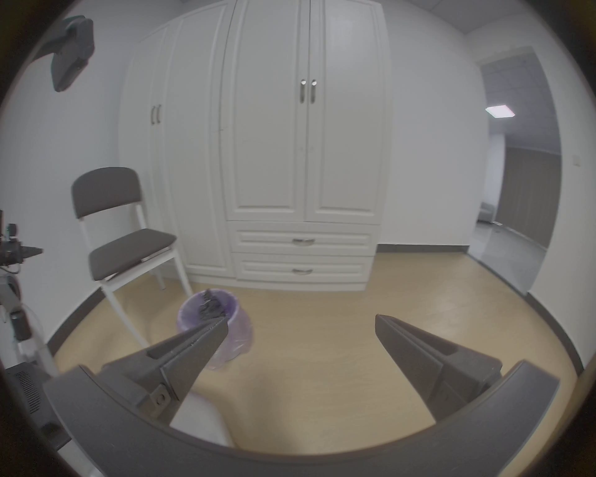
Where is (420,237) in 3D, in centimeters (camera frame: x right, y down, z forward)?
(121.7, -1.5, 135.8)

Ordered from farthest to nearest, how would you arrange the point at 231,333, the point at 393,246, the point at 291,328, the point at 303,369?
1. the point at 393,246
2. the point at 291,328
3. the point at 303,369
4. the point at 231,333

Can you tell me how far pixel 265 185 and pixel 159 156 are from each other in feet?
2.091

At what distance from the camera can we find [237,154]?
653mm

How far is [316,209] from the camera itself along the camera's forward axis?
0.755 m

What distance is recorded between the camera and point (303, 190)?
72.0 cm

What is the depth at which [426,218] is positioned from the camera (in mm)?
1278

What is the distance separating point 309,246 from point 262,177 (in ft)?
1.360

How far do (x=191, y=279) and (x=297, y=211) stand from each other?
86.1cm

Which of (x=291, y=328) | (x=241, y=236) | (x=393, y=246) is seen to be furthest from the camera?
(x=393, y=246)

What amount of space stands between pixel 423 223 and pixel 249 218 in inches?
60.52

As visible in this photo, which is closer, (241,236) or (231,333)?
(231,333)

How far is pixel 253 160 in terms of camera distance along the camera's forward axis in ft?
2.190

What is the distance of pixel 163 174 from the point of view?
67.5 centimetres

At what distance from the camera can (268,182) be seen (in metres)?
0.707

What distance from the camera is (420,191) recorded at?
3.872 feet

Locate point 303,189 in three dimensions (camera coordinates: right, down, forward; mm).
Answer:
(27, -226, 719)

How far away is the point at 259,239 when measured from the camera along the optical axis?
2.702 feet

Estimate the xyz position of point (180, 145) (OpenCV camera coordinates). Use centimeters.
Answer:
(-58.5, -46.7, 62.1)

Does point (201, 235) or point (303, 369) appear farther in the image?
point (201, 235)

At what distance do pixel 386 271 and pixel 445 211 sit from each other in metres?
0.933

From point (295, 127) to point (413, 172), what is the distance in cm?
111.9

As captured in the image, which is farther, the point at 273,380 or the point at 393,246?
the point at 393,246
